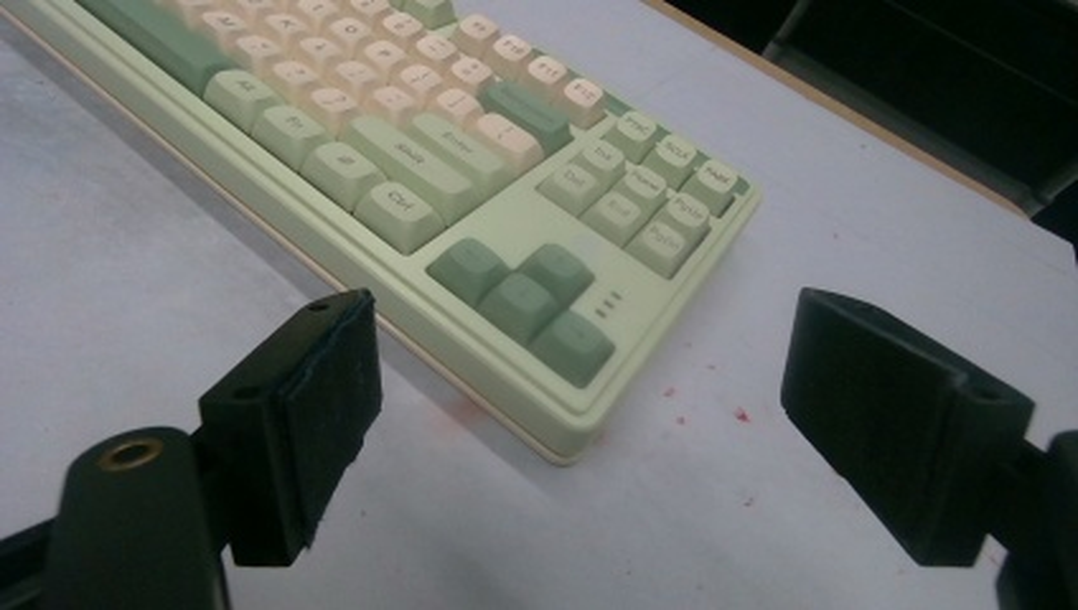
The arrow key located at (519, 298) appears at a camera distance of 15.7 centimeters.
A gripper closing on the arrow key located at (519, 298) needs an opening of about 1.7 centimeters.
